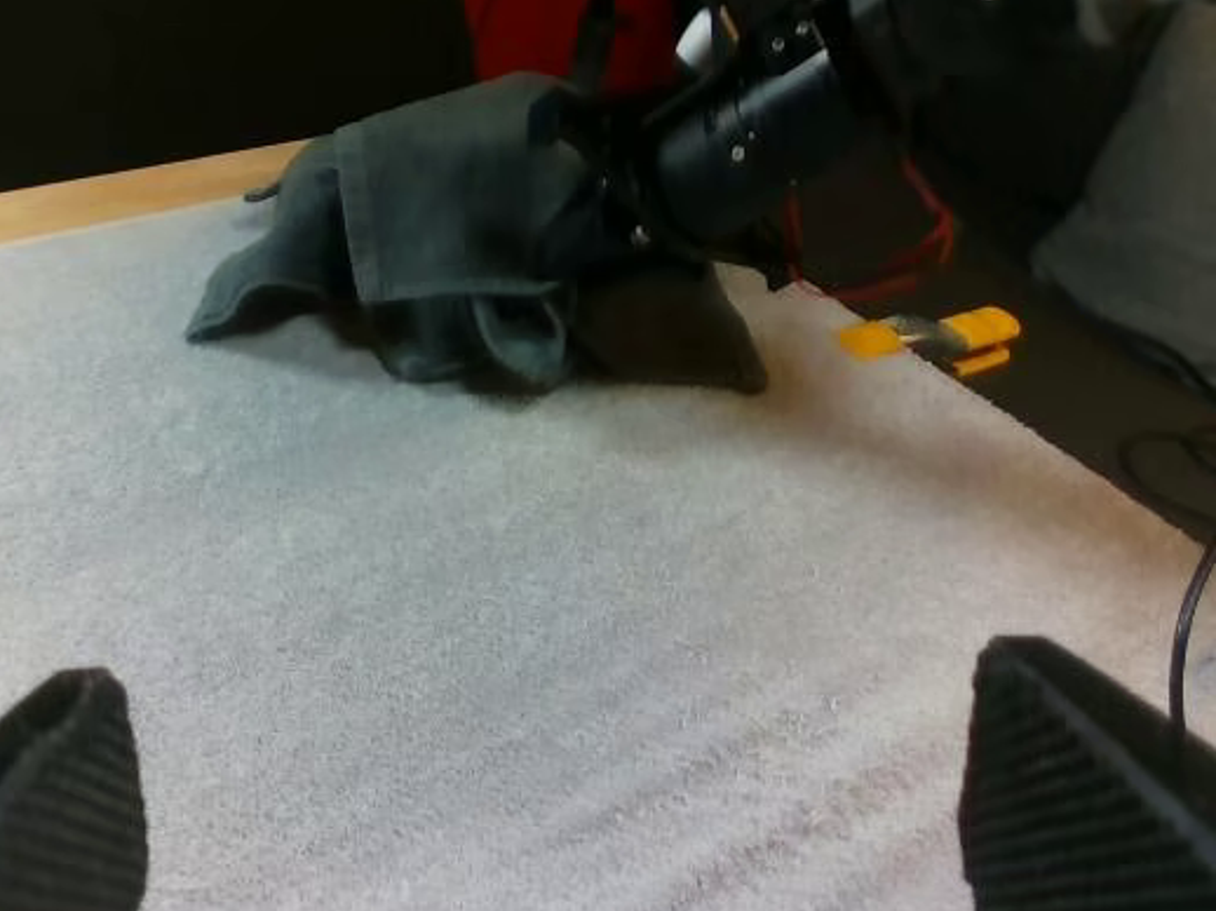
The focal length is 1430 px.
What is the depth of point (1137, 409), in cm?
128.5
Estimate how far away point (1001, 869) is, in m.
0.10
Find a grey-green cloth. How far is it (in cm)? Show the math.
Location: (435, 221)
Edge pixels: (476, 378), (479, 85)
Size in pixels = √((479 - 476)² + (378 - 85)²) = 293 px
Actual size ≈ 15.1 cm
Depth = focal length · actual size / size in pixels = 1430 · 15.1 / 293 = 73.7 cm
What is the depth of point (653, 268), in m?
0.71
